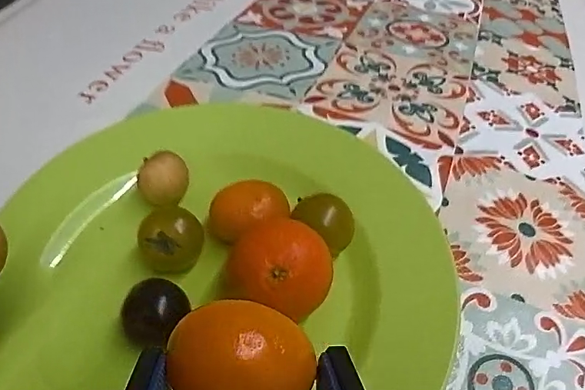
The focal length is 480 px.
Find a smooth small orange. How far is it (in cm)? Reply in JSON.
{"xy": [243, 362], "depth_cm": 10.2}
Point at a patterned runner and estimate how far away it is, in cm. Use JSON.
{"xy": [422, 33], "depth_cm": 34.9}
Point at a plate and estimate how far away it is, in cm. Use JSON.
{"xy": [42, 348], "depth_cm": 18.7}
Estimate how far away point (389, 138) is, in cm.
26.6
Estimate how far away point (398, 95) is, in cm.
29.4
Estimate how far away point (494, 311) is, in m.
0.192
